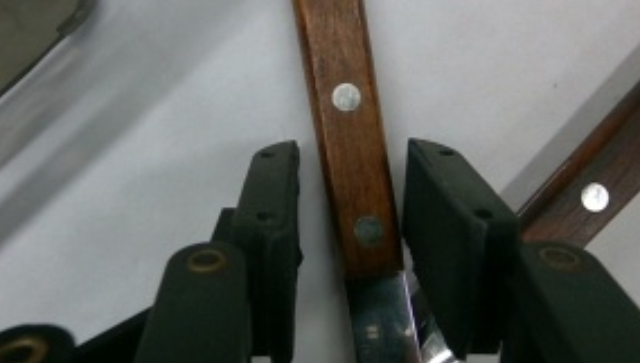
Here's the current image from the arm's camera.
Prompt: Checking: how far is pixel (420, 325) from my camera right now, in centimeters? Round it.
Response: That's 11 cm.

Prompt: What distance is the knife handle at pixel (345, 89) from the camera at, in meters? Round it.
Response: Around 0.10 m.

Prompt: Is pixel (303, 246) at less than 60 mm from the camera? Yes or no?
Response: no

